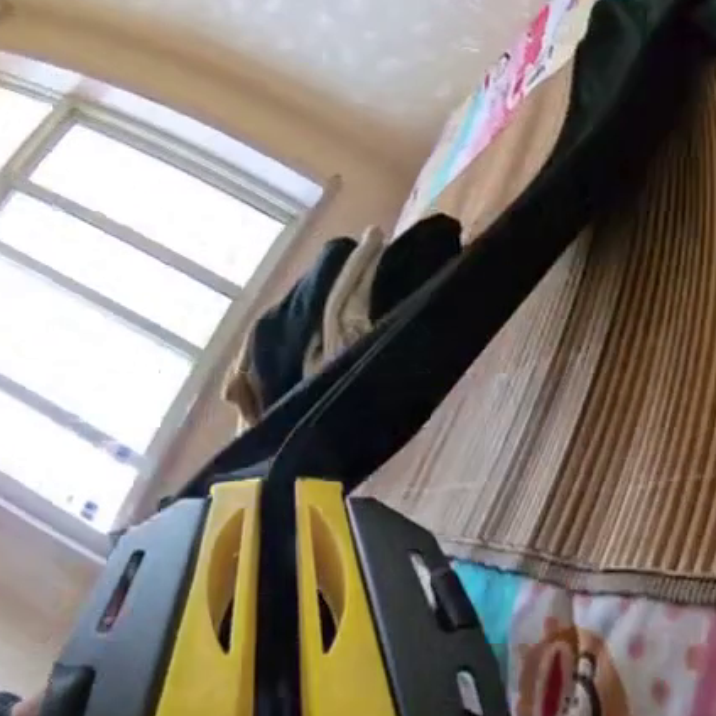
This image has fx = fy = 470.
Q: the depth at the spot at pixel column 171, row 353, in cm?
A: The depth is 170.5 cm.
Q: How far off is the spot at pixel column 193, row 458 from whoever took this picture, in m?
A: The spot at pixel column 193, row 458 sits about 1.613 m away.
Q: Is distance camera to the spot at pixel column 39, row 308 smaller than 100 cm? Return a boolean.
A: false
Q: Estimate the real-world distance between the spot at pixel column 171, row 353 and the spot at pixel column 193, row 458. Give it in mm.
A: It's about 406 mm.
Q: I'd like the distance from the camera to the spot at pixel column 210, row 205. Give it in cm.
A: Roughly 192.1 cm.
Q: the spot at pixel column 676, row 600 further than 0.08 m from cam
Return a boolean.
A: true
